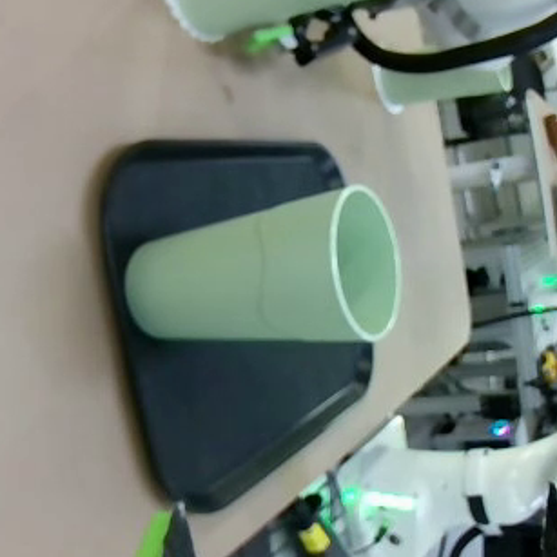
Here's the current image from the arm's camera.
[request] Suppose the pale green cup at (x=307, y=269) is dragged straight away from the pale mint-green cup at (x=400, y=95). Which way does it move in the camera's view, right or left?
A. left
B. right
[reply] A.
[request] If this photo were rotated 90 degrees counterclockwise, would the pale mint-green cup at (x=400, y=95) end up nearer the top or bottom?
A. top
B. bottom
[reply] A.
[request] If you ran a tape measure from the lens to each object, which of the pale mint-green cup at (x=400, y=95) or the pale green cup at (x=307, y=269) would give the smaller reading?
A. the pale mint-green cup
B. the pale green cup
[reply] B.
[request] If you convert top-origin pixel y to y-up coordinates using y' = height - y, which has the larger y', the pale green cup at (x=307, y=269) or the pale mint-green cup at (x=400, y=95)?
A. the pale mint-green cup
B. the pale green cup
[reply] A.
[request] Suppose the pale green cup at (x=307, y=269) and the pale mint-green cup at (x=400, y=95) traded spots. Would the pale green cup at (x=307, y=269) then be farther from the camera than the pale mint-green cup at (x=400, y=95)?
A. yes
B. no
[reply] A.
